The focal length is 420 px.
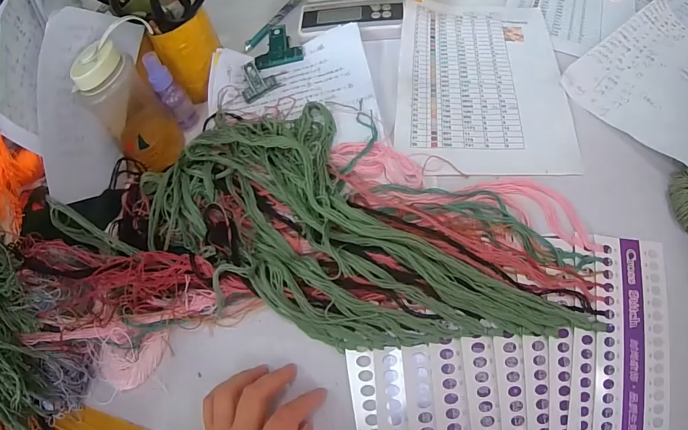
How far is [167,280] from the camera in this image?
1.278ft

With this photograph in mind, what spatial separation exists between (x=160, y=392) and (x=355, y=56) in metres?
0.447

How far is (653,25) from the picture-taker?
1.466 feet

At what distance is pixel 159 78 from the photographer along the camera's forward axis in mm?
445

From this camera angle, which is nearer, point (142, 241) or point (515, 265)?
point (515, 265)

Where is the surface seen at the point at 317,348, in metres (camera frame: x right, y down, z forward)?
(-0.027, 0.120, 0.362)

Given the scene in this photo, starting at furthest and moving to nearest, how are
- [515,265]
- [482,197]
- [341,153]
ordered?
[341,153] > [482,197] > [515,265]

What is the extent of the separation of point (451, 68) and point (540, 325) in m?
0.326

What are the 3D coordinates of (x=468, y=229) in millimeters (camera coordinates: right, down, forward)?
(117, 15, 381)

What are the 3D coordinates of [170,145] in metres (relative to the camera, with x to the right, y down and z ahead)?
(-0.220, -0.080, 0.482)

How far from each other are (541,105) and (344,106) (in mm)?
233

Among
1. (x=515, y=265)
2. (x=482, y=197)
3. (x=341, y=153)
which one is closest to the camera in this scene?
(x=515, y=265)

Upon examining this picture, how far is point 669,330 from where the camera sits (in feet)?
0.975

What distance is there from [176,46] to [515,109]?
41.4 cm

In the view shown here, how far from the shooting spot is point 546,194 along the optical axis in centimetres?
38.4

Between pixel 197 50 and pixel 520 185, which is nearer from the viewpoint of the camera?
pixel 520 185

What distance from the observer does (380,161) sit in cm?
42.3

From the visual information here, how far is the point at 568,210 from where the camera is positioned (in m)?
0.371

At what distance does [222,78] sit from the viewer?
0.508m

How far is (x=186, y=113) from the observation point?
19.65 inches

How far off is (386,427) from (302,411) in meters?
0.071

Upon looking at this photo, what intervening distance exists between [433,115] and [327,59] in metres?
0.162
